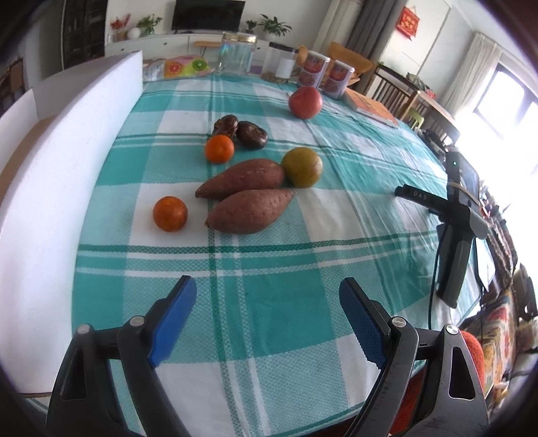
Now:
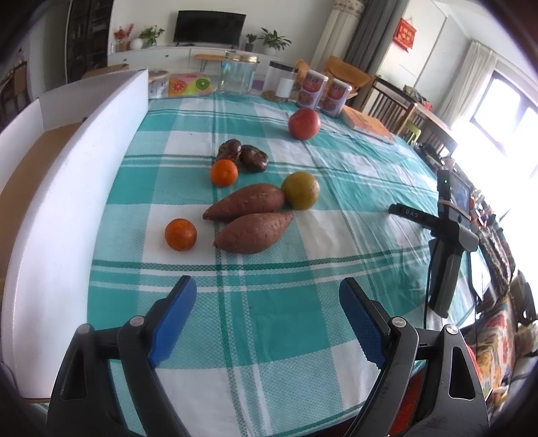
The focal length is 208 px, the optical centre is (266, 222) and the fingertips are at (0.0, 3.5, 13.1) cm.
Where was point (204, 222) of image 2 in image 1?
[198, 201]
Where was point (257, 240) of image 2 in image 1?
[254, 218]
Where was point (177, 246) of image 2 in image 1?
[166, 227]
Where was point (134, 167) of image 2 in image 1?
[125, 147]
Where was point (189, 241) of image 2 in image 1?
[179, 221]
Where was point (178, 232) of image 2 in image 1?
[167, 211]
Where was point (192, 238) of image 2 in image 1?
[182, 216]
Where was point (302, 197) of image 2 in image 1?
[303, 174]
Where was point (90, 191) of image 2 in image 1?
[77, 171]
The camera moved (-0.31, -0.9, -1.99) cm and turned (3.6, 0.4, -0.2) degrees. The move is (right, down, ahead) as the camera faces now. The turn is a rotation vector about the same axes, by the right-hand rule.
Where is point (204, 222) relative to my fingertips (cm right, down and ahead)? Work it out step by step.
Same point in image 1: (198, 201)
Lens distortion: small
With the camera's turn undone = (198, 201) rotated by (-3.6, -0.4, 0.2) degrees = (197, 214)
Disparity in y = 214 - 222 = -8 px, too small to triangulate
Estimated depth ≈ 22.3 cm
Right of the camera ≈ -6.8 cm
Down from the camera ≈ 0.0 cm
Offset = (right, down, depth) - fingertips = (-6.8, 0.0, 22.3) - (0.0, 3.5, 13.1) = (-6.8, -3.5, 9.2) cm
Between the fingers? no
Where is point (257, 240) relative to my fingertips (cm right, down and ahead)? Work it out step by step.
Same point in image 1: (254, 218)
Lens distortion: small
With the camera's turn undone = (254, 218) rotated by (-3.6, -0.4, 0.2) degrees = (253, 231)
Disparity in y = 231 - 240 = -9 px, too small to triangulate
Estimated depth ≈ 19.4 cm
Right of the camera = (x - centre x) · depth / focal length = (257 - 266) · 19.4 / 208 = -0.8 cm
Down from the camera = (y - centre y) · depth / focal length = (240 - 222) · 19.4 / 208 = 1.7 cm
Offset = (right, down, depth) - fingertips = (-0.8, 1.7, 19.4) - (0.0, 3.5, 13.1) = (-0.8, -1.8, 6.3) cm
Between the fingers? no
